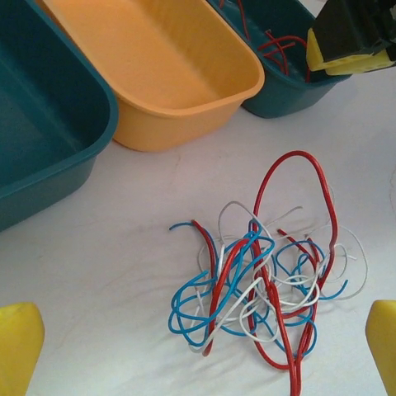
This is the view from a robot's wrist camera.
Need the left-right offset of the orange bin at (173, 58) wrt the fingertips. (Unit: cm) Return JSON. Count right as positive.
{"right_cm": -3.2}
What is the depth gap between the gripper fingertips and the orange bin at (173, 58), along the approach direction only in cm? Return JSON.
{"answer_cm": 32.7}
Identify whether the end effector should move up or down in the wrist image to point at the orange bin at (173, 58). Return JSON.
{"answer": "up"}
